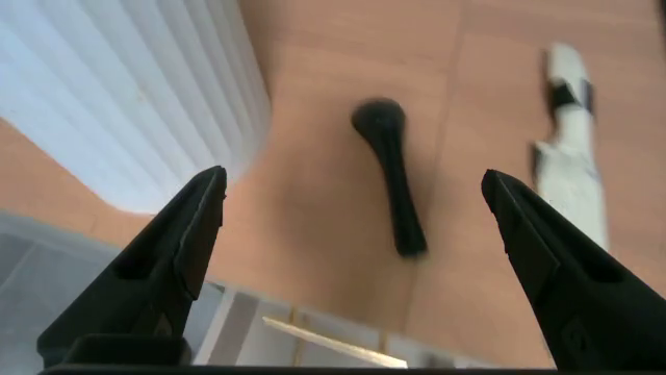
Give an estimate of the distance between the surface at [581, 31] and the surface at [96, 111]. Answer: approximately 20.3 inches
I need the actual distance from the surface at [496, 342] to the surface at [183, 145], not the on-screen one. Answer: approximately 9.6 inches
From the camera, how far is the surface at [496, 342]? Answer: approximately 9.1 inches
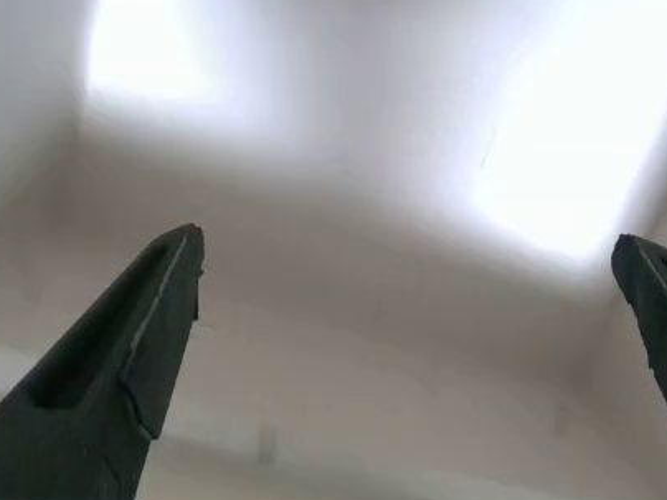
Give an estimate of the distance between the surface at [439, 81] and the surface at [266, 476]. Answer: approximately 8.5 inches
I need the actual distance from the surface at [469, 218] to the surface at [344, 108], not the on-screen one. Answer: approximately 3.8 inches
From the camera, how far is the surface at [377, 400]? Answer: approximately 10.2 inches
